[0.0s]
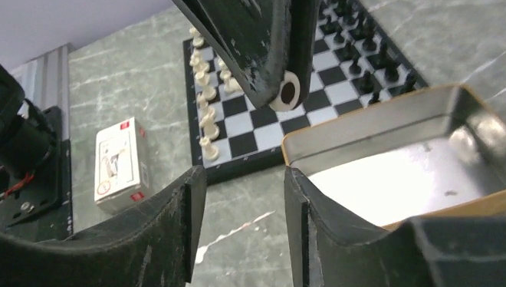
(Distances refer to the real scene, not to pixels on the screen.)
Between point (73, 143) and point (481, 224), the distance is 529mm.
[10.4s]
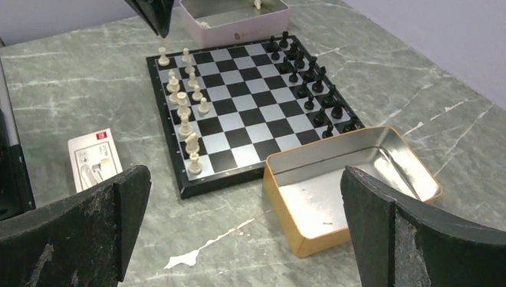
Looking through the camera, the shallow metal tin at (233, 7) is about 704mm away.
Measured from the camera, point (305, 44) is 649mm away.
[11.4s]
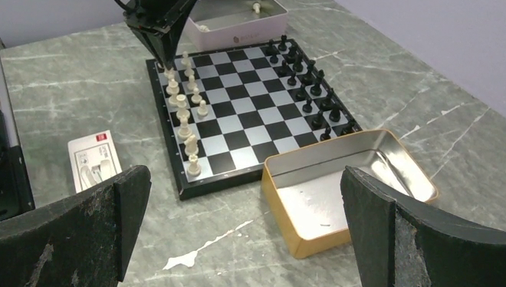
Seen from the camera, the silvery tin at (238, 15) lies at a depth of 715mm.
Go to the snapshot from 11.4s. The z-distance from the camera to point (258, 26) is 622mm.
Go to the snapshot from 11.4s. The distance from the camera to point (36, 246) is 75mm.
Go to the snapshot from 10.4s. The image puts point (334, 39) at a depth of 670mm.
